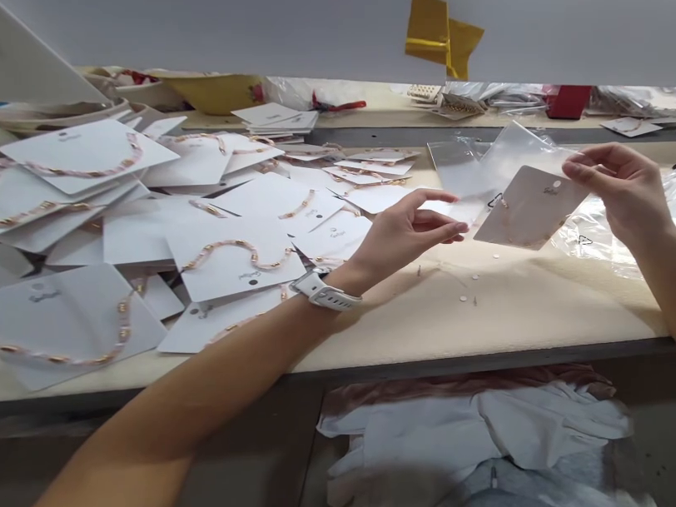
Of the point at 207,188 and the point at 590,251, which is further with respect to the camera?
the point at 207,188

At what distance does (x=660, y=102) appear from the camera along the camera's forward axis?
441 millimetres

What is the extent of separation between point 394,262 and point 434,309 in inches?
3.10

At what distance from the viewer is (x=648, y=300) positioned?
0.16 m

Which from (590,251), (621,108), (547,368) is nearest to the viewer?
(590,251)

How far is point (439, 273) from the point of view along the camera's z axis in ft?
0.90

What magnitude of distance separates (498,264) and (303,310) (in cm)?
19.9

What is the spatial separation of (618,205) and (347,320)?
275 mm

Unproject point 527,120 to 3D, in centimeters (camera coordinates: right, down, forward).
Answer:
(41.5, -42.3, 51.7)

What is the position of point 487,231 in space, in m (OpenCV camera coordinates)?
(0.137, -0.030, 0.230)

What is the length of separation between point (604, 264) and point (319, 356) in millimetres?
319

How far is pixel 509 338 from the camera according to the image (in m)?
0.20

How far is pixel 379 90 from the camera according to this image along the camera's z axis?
76.2 cm

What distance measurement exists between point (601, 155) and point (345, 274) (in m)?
0.25

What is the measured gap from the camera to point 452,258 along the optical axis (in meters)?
0.28

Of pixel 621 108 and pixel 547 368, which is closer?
pixel 547 368

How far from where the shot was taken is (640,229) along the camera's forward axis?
133 mm

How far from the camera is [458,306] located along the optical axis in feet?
0.78

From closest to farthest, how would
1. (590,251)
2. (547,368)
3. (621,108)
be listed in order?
(590,251)
(547,368)
(621,108)

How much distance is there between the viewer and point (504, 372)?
31.9 centimetres

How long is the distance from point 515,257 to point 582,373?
10.25 inches

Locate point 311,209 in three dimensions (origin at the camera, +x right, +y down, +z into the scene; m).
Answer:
(-0.026, -0.068, 0.369)
